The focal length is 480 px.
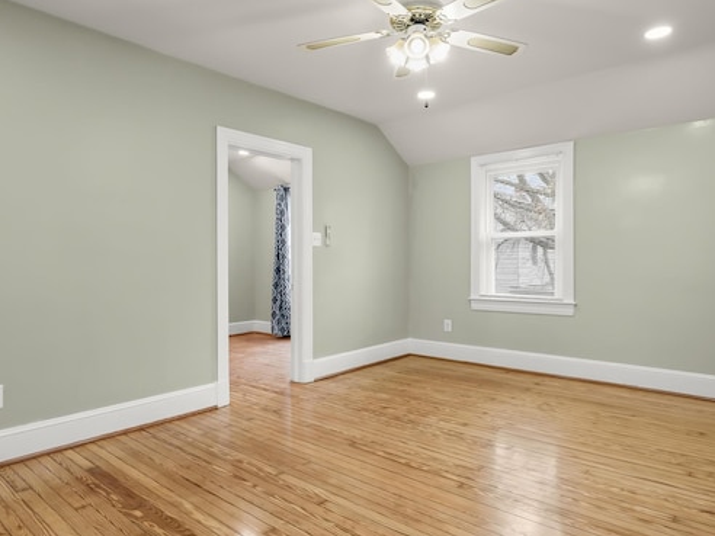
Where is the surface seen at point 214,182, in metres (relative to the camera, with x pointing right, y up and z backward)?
(-1.13, 0.68, -3.82)

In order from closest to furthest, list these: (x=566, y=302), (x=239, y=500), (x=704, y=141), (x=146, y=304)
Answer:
1. (x=239, y=500)
2. (x=146, y=304)
3. (x=704, y=141)
4. (x=566, y=302)

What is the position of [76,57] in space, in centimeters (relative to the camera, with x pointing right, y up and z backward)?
(-178, 133, -306)

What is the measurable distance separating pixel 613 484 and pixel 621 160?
3.07 meters

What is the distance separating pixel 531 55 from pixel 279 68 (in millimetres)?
1885

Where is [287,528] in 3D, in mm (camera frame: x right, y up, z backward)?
(-307, -1132, -2103)

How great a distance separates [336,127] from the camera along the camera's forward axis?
486 cm

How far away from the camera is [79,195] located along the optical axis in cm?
307

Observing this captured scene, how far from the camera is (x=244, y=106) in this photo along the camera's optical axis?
402cm

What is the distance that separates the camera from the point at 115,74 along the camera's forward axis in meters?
3.25

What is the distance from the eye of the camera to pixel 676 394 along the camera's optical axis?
414cm

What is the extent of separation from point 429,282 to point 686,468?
10.9ft

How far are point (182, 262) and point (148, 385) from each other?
913 mm

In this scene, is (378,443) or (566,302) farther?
(566,302)

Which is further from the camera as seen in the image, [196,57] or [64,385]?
[196,57]

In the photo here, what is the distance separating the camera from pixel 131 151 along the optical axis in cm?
333

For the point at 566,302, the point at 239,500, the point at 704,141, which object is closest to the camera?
the point at 239,500

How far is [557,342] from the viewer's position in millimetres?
4817

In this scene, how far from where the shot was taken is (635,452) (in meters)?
2.92

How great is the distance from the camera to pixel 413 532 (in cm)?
207

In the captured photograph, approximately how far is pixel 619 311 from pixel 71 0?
15.8ft

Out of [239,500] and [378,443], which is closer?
[239,500]

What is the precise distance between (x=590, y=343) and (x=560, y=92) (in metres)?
2.34
